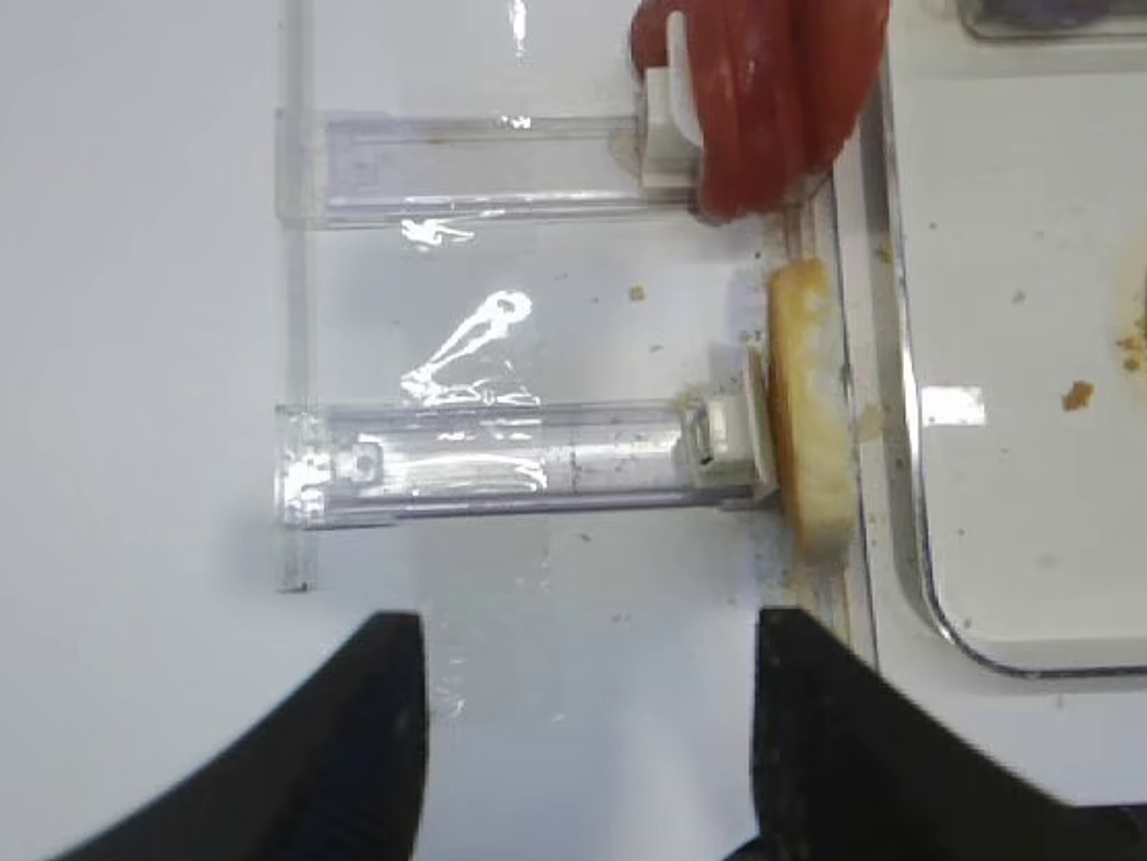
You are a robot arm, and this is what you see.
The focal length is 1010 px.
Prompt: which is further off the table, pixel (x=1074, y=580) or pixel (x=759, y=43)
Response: Pixel (x=759, y=43).

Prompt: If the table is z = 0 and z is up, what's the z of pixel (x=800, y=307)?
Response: 0.083 m.

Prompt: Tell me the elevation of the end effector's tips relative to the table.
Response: 0.203 m.

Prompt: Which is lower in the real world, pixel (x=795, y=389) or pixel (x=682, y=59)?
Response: Pixel (x=682, y=59).

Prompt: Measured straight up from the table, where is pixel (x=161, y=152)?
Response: 0.000 m.

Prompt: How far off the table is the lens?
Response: 0.327 m.

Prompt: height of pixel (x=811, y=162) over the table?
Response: 0.042 m.

